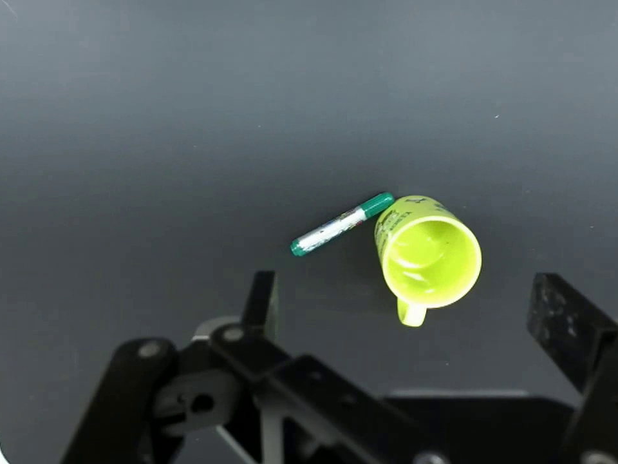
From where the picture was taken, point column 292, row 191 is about 0.503 metres away.
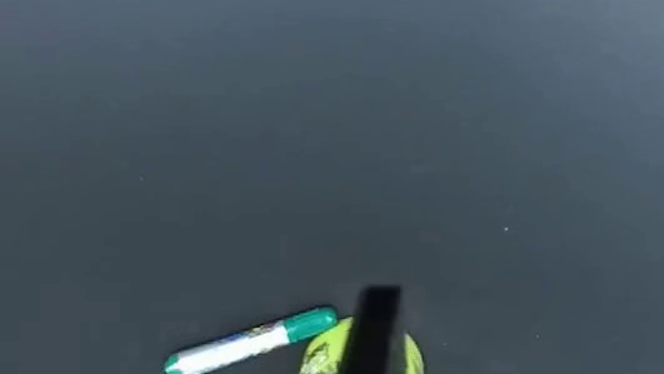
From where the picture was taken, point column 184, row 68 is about 0.594 metres away.
